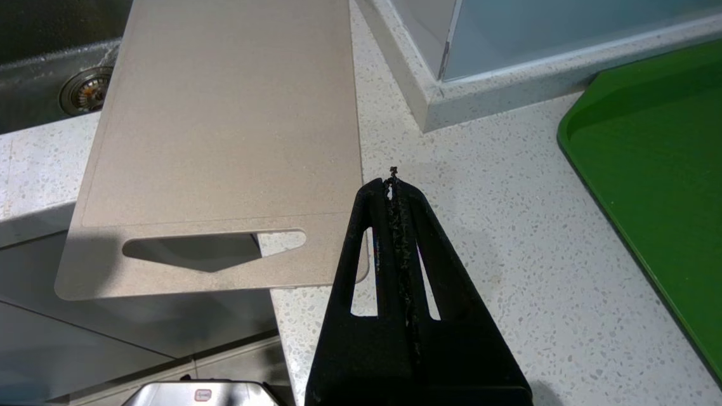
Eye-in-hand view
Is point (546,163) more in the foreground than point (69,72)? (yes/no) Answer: yes
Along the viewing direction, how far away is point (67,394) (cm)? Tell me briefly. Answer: It's about 102.9cm away.
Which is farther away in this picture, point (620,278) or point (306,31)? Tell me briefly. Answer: Point (306,31).
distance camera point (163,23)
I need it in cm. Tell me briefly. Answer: Looks like 46.0cm.
